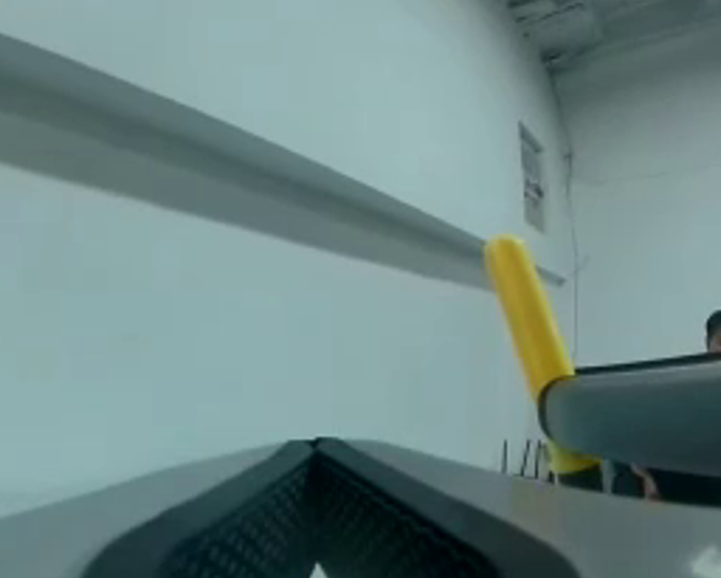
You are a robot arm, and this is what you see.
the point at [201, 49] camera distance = 0.71m.
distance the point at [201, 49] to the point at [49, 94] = 0.31m.
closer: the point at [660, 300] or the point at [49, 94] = The point at [49, 94].
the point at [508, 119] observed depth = 1.99m.
